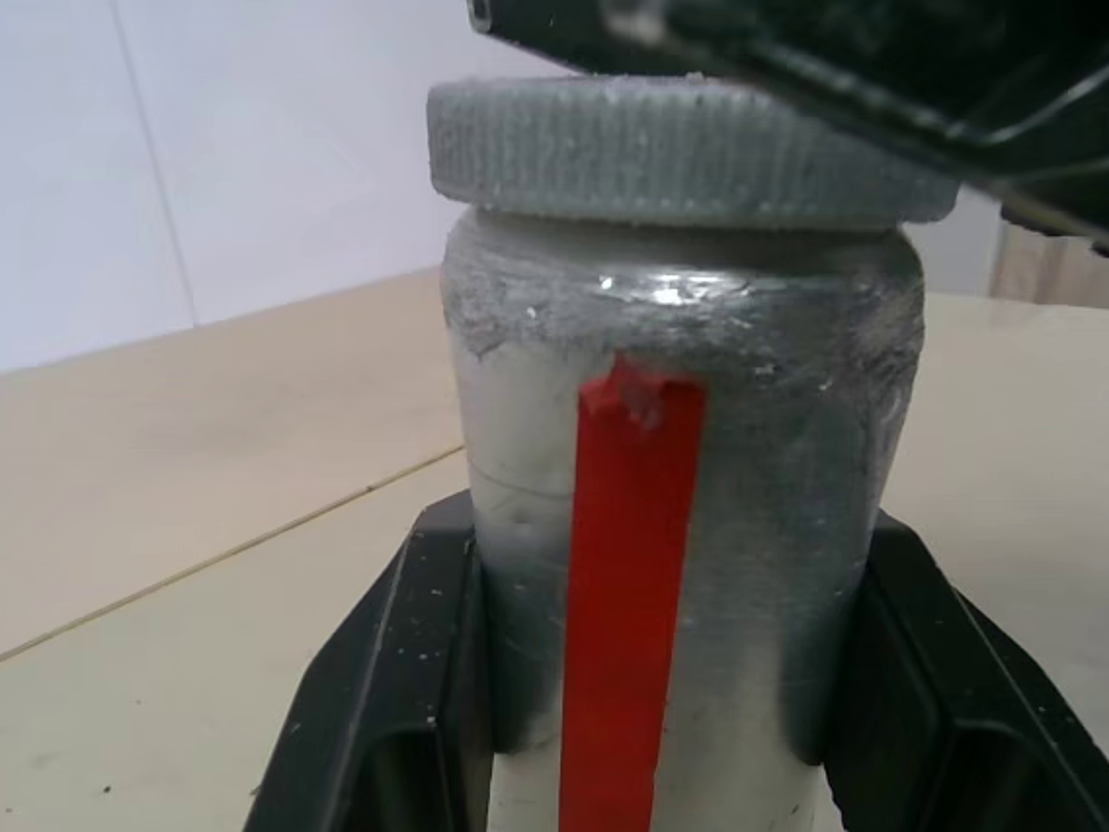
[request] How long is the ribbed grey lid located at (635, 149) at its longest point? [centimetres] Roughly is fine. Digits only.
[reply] 4
